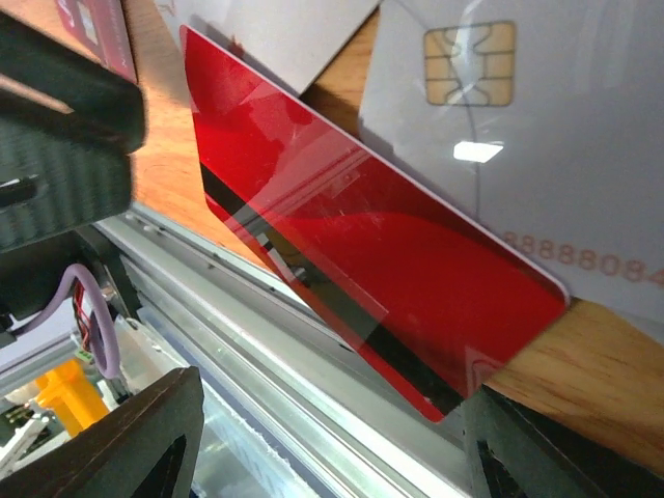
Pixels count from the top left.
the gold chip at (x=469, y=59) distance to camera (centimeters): 5
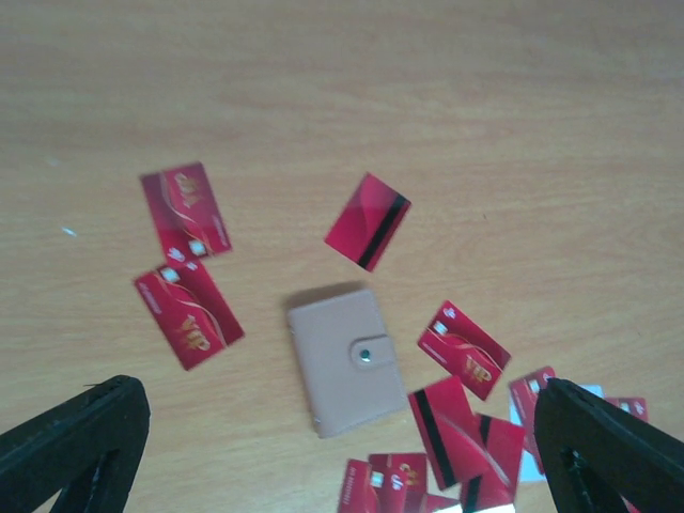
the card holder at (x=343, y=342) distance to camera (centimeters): 35
